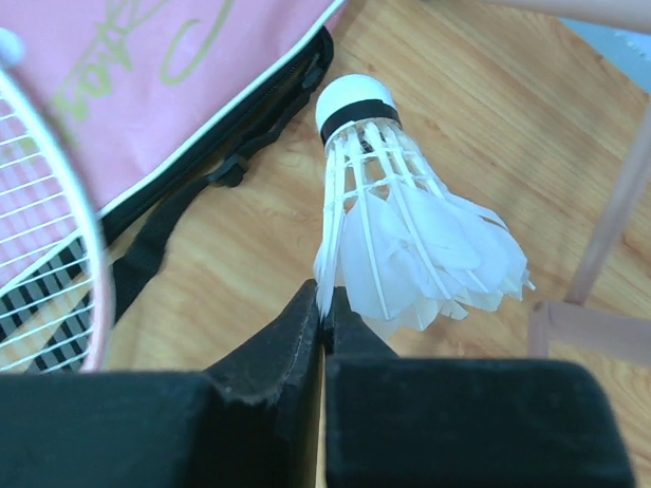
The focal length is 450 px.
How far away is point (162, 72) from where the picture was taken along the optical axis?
205mm

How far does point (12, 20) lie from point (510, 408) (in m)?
0.244

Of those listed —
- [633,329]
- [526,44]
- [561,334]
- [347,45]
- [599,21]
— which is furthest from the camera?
[526,44]

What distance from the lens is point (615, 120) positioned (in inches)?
10.58

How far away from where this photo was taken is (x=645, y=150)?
154 millimetres

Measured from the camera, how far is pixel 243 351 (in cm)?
9.1

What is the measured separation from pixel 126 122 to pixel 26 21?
0.057 metres

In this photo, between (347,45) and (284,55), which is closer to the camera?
(284,55)

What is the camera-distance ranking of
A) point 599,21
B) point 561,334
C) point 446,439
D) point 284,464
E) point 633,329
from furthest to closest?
point 561,334 → point 633,329 → point 599,21 → point 284,464 → point 446,439

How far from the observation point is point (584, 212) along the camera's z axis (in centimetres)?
26.5

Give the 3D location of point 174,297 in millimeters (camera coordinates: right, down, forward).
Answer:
(-72, 26, 221)

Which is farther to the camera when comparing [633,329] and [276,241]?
[276,241]

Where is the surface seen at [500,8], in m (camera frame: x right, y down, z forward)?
(0.101, -0.135, 0.254)

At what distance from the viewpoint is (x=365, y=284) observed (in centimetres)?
12.6

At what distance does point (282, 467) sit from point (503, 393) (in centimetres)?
4.3

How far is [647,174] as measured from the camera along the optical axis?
15.9 cm

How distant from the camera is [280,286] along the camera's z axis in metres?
0.232

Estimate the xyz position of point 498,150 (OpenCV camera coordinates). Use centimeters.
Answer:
(9.9, -5.3, 25.4)

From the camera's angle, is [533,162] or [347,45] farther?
[533,162]

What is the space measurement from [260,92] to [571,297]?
0.584 ft

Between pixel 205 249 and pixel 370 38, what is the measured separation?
5.52 inches

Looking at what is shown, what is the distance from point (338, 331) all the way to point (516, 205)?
0.194 metres

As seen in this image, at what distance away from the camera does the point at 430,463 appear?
30 millimetres
